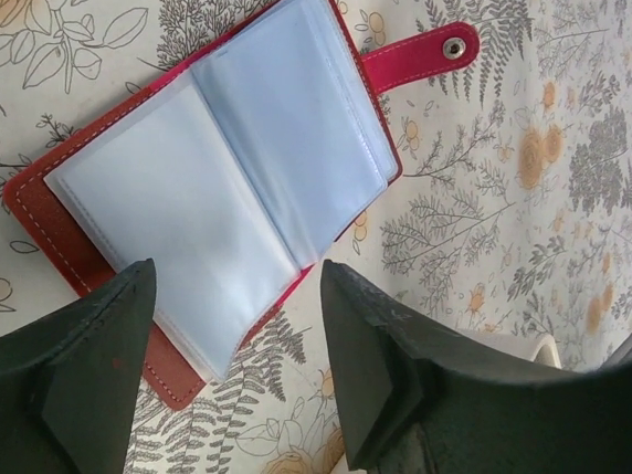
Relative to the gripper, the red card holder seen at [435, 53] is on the right.
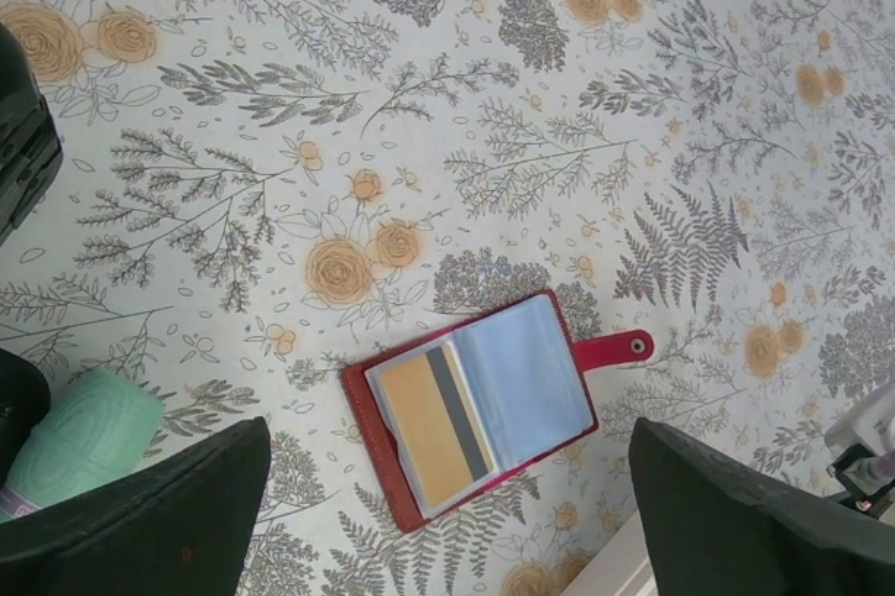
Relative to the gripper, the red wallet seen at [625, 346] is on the right.
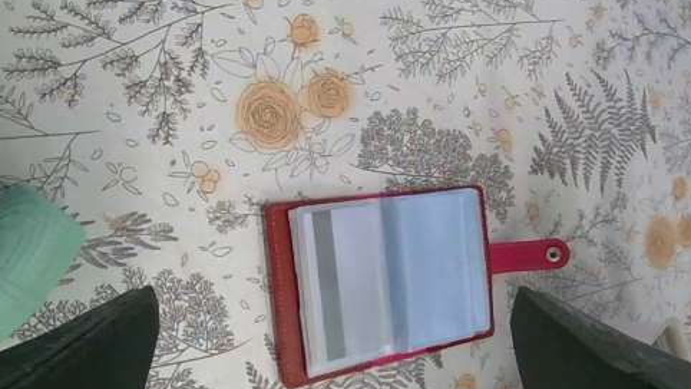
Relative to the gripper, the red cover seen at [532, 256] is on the right.
